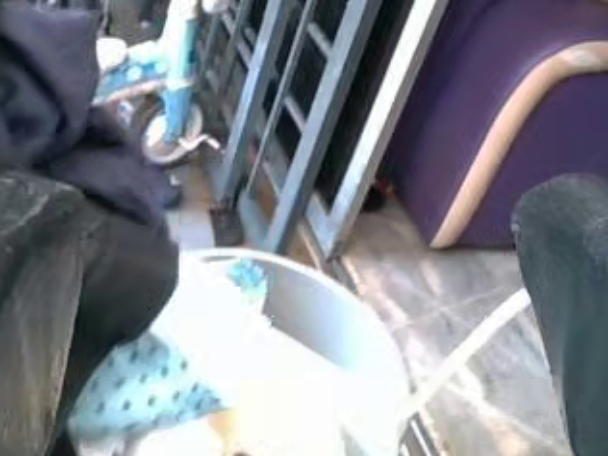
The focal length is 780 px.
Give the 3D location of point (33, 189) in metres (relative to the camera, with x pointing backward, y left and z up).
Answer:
(-0.086, 0.031, 0.004)

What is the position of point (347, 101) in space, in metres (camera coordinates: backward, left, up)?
(-1.182, -0.065, 0.194)

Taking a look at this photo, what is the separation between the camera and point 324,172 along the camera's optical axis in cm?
126.0

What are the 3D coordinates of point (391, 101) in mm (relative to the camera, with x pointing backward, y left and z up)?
(-1164, -130, 191)

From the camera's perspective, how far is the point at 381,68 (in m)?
1.167

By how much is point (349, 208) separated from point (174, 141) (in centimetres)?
33.6

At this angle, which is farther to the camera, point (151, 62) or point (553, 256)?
point (151, 62)

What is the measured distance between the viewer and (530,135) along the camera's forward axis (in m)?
1.244

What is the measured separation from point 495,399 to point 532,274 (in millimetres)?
1115

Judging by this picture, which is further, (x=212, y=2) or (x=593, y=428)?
(x=212, y=2)

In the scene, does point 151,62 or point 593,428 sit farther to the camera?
point 151,62

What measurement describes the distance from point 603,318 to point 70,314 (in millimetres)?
60

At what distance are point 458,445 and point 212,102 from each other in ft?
2.280

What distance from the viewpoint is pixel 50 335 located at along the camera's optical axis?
8.5cm

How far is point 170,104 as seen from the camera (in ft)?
4.280

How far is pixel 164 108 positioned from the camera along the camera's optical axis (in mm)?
1322

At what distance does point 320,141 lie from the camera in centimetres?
114.2

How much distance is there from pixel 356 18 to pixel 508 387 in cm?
58.3

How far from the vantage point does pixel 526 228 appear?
0.337 ft

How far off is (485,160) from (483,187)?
0.053 meters

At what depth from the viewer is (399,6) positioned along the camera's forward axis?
3.640 feet
